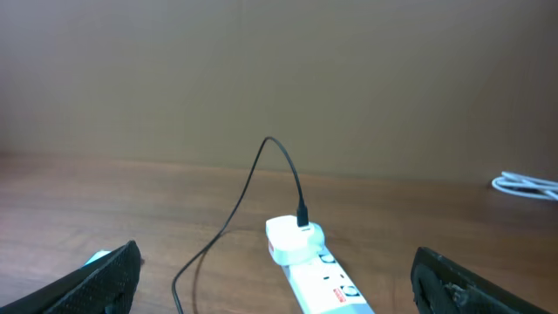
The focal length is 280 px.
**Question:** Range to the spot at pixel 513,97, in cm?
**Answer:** Roughly 52.1 centimeters.

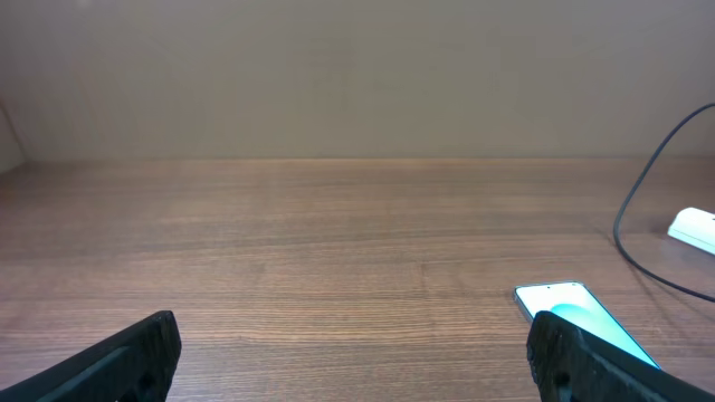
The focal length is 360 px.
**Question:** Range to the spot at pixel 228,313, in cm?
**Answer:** Roughly 32.8 centimeters.

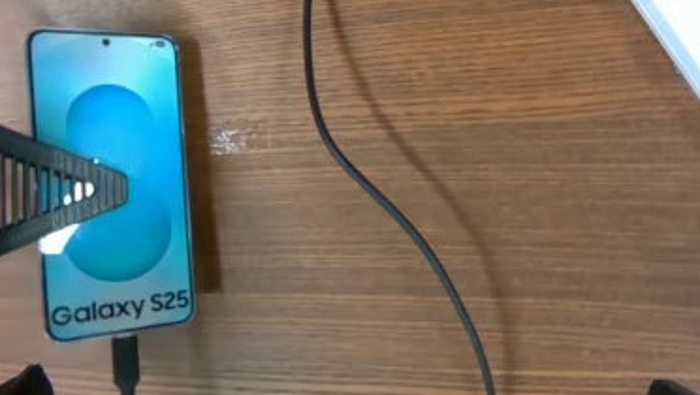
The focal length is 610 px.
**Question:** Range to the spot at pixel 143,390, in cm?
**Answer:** Roughly 33.7 centimeters.

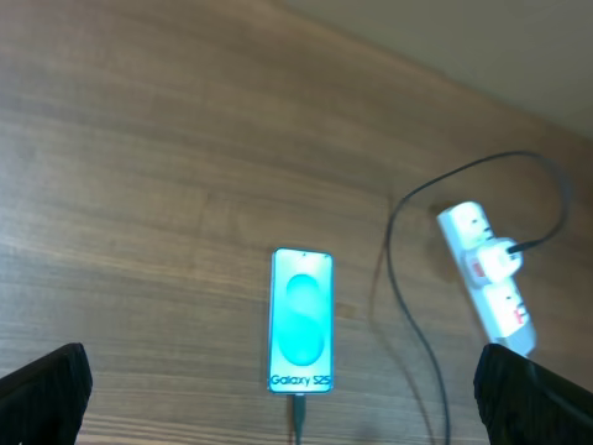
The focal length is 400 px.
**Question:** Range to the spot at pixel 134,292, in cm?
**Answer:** Roughly 37.0 centimeters.

